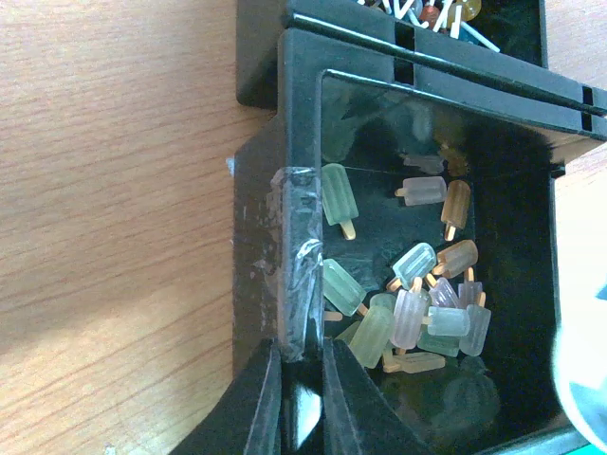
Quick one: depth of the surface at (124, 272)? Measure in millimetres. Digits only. 138
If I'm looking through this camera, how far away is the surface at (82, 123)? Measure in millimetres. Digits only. 135
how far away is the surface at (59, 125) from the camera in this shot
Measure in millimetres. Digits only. 131
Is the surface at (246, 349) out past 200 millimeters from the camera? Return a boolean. false
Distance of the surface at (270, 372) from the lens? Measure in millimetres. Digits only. 73
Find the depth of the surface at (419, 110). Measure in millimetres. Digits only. 116
